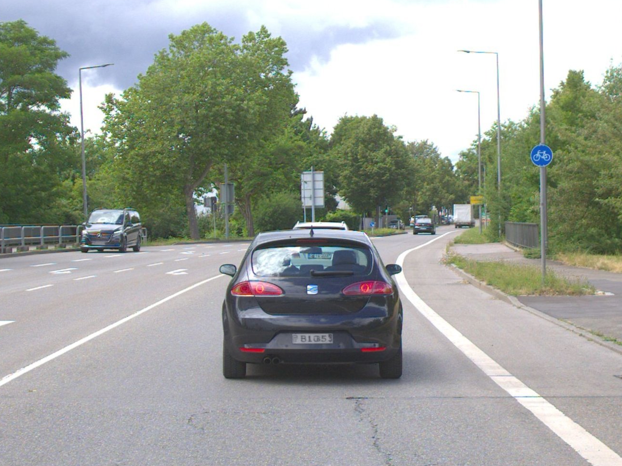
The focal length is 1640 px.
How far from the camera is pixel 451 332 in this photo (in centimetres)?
2242

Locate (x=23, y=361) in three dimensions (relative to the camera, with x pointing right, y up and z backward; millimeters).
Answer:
(-3162, -1405, -17974)

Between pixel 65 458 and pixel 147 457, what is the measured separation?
529mm

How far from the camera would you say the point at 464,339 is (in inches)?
844

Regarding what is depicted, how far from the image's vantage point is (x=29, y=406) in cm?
1353

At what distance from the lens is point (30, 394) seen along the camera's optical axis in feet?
47.7

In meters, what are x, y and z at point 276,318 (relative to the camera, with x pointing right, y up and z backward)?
(-0.31, -0.76, -14.82)

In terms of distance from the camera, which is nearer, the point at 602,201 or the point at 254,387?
the point at 254,387

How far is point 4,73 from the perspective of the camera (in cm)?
7799

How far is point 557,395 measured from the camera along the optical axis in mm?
14704

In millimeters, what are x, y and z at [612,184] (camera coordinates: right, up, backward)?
(8493, 1351, -46299)

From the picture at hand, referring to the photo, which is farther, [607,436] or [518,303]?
[518,303]

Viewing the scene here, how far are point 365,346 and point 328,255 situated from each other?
2.69 meters

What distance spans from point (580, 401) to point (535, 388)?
1144 mm

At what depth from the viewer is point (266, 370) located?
14.9 meters

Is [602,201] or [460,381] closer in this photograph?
[460,381]

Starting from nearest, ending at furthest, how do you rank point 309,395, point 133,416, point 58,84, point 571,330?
point 133,416 < point 309,395 < point 571,330 < point 58,84

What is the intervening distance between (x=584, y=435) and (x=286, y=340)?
3633 mm

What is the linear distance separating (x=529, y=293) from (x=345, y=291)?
16160mm

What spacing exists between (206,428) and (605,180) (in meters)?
41.4

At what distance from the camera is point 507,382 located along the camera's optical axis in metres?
15.8

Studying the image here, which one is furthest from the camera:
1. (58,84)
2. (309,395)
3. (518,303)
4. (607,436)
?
(58,84)

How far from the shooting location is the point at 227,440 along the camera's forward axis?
11.5 meters
